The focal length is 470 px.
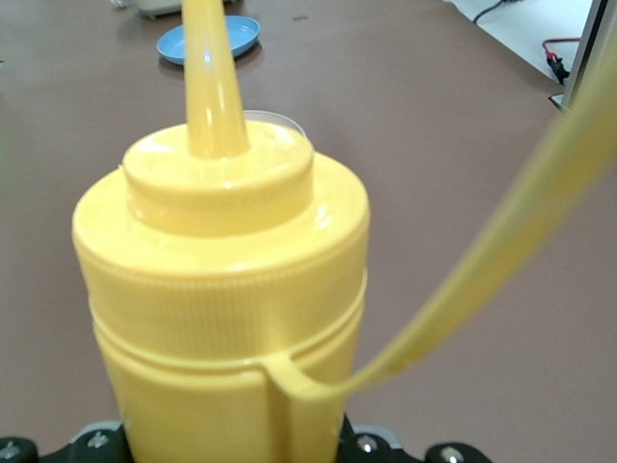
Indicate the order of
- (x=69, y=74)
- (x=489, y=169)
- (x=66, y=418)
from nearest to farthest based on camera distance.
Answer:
(x=66, y=418) → (x=489, y=169) → (x=69, y=74)

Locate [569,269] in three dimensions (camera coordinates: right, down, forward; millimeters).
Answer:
(233, 34, 433)

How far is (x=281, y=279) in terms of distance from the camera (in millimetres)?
75

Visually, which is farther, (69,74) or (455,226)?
(69,74)

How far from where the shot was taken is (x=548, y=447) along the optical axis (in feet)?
1.06

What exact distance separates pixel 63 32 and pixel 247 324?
1245 mm

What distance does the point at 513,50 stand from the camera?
0.76 m

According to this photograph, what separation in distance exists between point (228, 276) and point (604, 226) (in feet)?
1.62

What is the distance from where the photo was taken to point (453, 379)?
365 millimetres

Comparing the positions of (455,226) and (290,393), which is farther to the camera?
(455,226)

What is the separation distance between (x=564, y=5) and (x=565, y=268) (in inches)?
25.80

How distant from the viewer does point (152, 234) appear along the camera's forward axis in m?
0.08

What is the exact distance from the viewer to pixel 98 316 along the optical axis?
0.08 meters

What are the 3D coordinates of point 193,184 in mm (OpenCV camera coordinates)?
(-19, -8, 75)

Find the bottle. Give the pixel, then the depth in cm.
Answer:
(222, 291), 7.3 cm

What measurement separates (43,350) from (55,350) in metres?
0.01

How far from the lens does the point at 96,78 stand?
0.85m

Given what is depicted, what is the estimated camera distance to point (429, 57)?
766 millimetres
